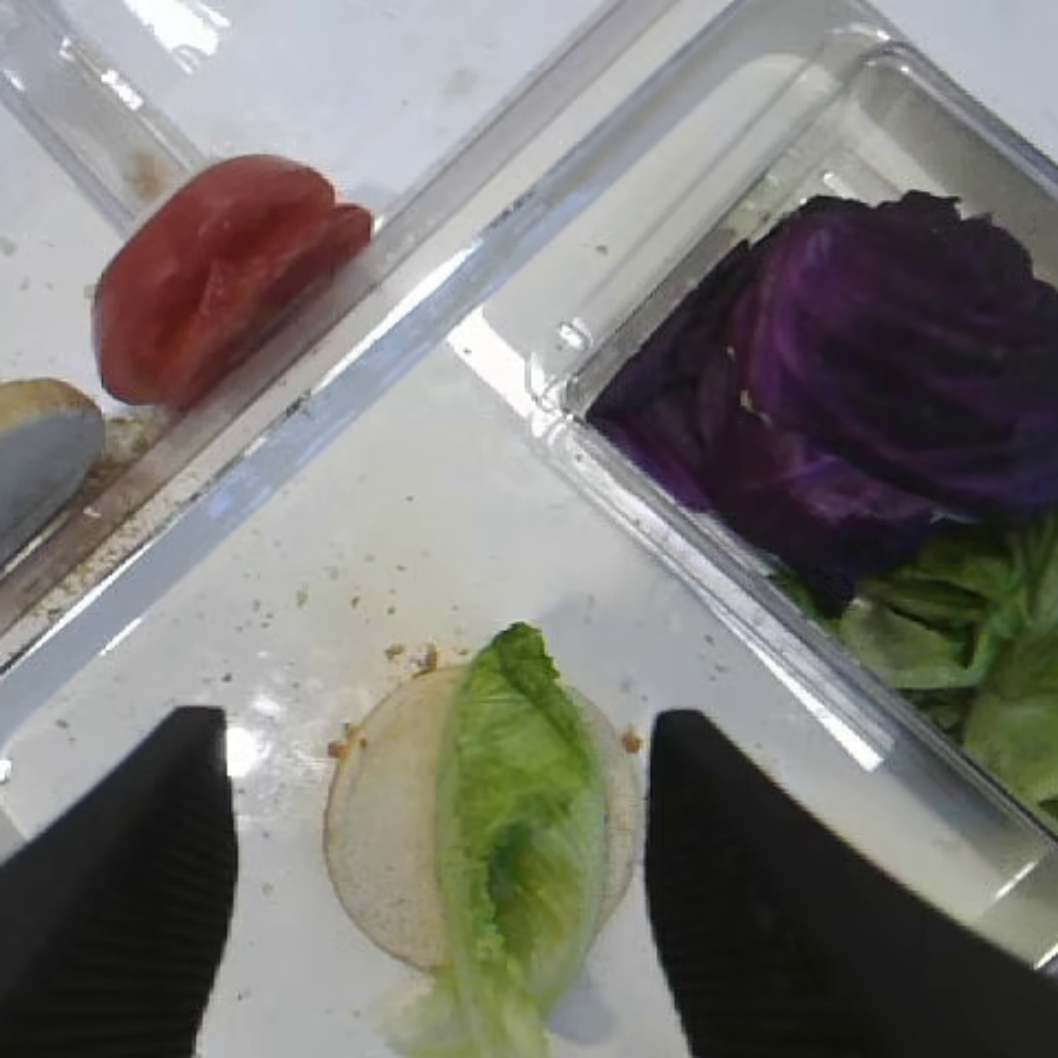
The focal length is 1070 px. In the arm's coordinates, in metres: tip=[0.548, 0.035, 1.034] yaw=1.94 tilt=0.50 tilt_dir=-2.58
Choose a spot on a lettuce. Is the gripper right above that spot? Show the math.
Lettuce: pixel (521, 799)
Spot straight below the gripper: (500, 692)
Offset right in the image ≈ 0.006 m
Offset up in the image ≈ -0.026 m
Image right, in the arm's axes = (cos(yaw), sin(yaw)) = (cos(1.94), sin(1.94)) = (-0.361, 0.933)
Image up, in the arm's axes = (-sin(yaw), cos(yaw)) = (-0.933, -0.361)
Move = offset right · image right + offset up · image up = 0.006 · (-0.361, 0.933) + (-0.026) · (-0.933, -0.361) = (0.022, 0.015) m
New position = tip + move = (0.548, 0.035) + (0.022, 0.015) = (0.570, 0.050) m
Distance to move = √(0.022² + 0.015²) = 0.027 m
Lined up (within 0.02 m)? 0.027 ≥ 0.02, so no
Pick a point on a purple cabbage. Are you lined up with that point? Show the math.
Purple cabbage: pixel (869, 380)
Spot straight below the gripper: (500, 692)
Offset right in the image ≈ 0.098 m
Offset up in the image ≈ 0.083 m
Image right, in the arm's axes = (cos(yaw), sin(yaw)) = (cos(1.94), sin(1.94)) = (-0.361, 0.933)
Image up, in the arm's axes = (-sin(yaw), cos(yaw)) = (-0.933, -0.361)
Move = offset right · image right + offset up · image up = 0.098 · (-0.361, 0.933) + 0.083 · (-0.933, -0.361) = (-0.113, 0.061) m
New position = tip + move = (0.548, 0.035) + (-0.113, 0.061) = (0.435, 0.096) m
Distance to move = √((-0.113)² + 0.061²) = 0.128 m
Lined up (within 0.02 m)? 0.128 ≥ 0.02, so no
